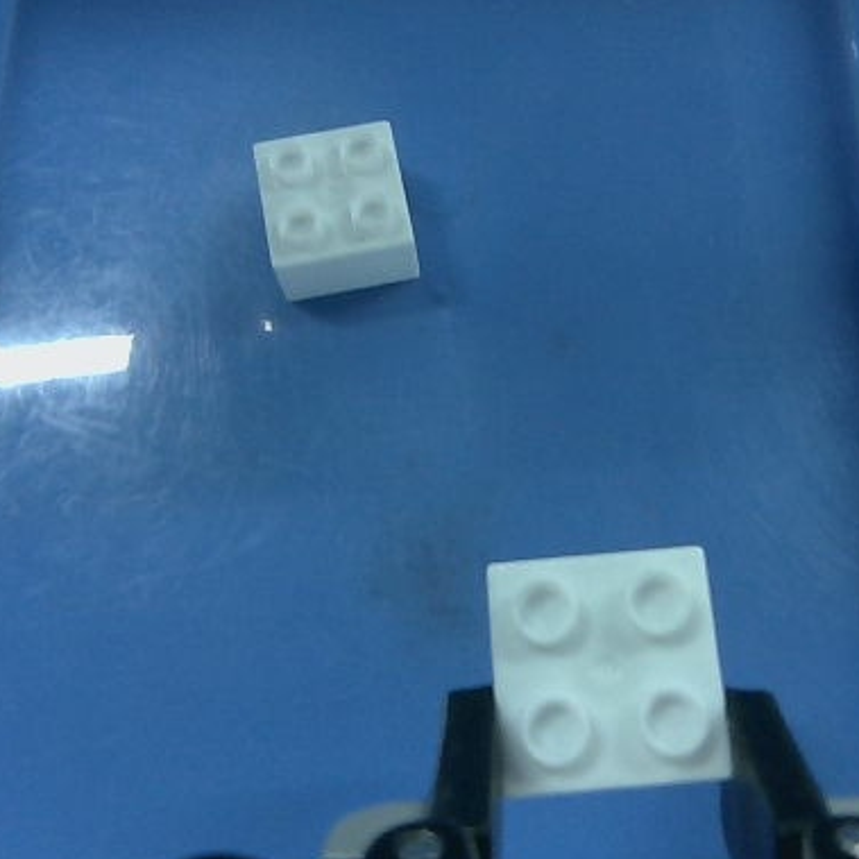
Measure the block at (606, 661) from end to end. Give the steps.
Actual span ≈ 3.1 cm
Opposite edges: (597, 556), (617, 786)
Apparent span = √((617 - 597)² + (786 - 556)²) = 231 px
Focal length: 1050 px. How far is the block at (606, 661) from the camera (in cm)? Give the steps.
Depth = focal length · actual span / apparent span = 1050 · 3.1 / 231 = 14.1 cm
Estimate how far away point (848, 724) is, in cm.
21.9
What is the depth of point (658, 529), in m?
0.232
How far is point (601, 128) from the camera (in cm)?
26.5
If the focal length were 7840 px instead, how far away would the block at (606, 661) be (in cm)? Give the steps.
Depth = focal length · actual span / apparent span = 7840 · 3.1 / 231 = 105.2 cm
